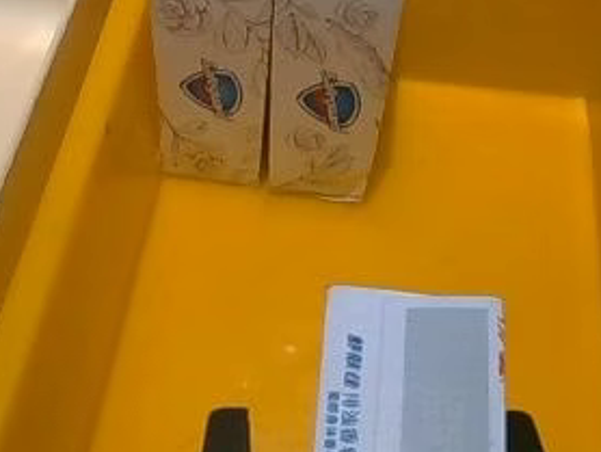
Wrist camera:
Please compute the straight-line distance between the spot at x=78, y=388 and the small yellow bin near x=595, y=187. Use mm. roughly 196 millimeters
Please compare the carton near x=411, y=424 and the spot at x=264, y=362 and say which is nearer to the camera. The carton near x=411, y=424, it seems.
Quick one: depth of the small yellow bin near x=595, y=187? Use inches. 12.3 inches, roughly.
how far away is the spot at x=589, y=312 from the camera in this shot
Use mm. Estimated at 284 millimeters.
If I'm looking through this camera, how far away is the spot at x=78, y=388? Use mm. 238 millimeters or so.
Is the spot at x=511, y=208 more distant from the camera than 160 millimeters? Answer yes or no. yes
